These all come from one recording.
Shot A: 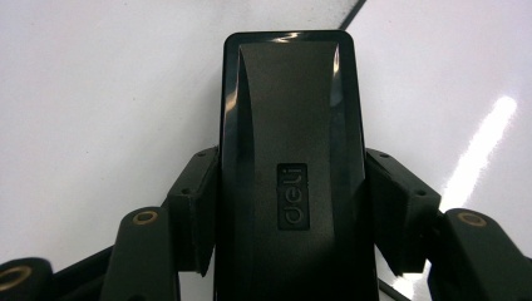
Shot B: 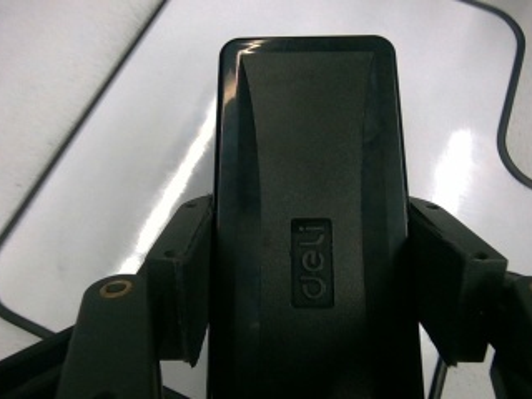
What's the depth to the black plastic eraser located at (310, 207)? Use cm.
About 7.9 centimetres from the camera.
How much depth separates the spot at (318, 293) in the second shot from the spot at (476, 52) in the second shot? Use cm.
The gap is 8.7 centimetres.
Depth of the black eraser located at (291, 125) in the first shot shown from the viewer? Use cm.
Approximately 8.3 centimetres.
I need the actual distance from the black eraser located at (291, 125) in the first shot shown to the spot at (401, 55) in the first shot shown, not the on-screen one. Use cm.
Just about 8.1 centimetres.
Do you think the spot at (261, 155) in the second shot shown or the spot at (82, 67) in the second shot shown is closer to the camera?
I'd say the spot at (261, 155) in the second shot shown.
